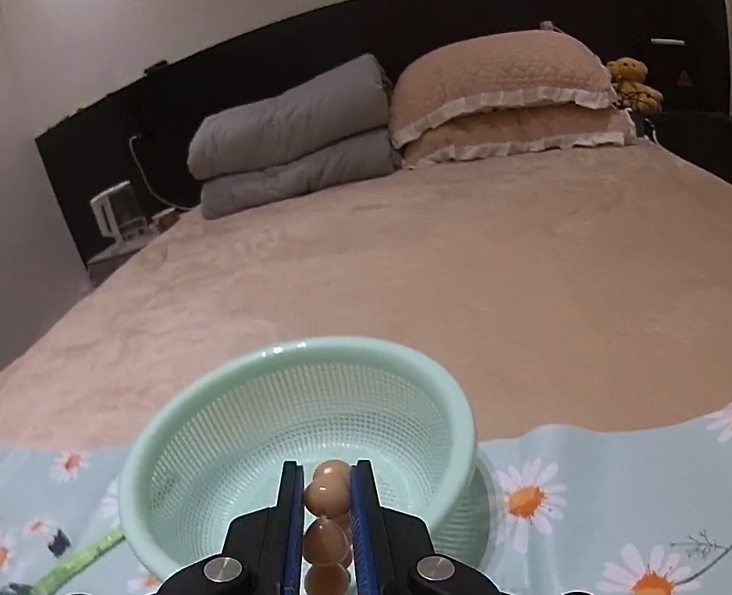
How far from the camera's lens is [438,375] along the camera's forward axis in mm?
288

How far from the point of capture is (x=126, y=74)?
1729mm

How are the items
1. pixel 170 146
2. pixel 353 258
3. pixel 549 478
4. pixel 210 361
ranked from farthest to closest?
1. pixel 170 146
2. pixel 353 258
3. pixel 210 361
4. pixel 549 478

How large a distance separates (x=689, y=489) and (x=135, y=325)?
757 millimetres

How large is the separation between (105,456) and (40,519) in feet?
0.30

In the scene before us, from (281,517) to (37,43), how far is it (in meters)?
2.58

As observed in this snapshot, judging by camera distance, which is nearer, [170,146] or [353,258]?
[353,258]

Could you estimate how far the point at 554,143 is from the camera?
1190mm

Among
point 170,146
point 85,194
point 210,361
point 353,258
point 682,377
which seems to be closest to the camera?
point 682,377

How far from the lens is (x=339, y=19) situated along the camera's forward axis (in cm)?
149.4

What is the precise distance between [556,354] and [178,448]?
315 millimetres

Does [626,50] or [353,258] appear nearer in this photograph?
[353,258]

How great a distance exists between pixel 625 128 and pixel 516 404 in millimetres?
1103

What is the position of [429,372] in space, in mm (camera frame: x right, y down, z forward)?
(39, 46, 292)

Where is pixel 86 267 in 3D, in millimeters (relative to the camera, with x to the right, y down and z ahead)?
(-1423, -191, 2171)

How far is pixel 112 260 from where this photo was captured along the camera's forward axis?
1.64 meters

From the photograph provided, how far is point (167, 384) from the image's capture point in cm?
49.8

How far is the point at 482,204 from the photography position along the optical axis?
2.800ft

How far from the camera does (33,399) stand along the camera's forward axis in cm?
56.2

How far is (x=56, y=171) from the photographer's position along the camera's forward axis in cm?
194.8

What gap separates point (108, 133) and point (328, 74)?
1.11 meters

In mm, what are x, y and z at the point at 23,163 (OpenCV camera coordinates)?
(-1597, -704, 1812)

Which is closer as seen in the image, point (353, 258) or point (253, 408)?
point (253, 408)
